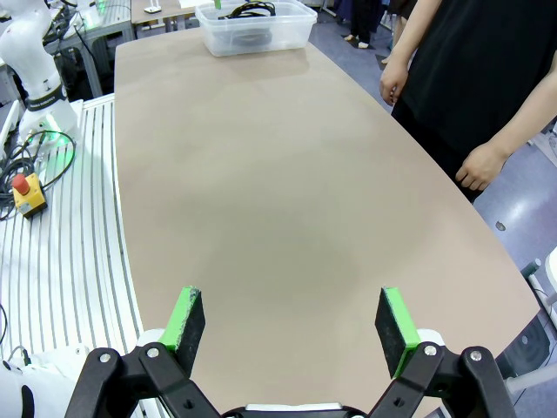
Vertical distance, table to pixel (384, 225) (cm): 0.0
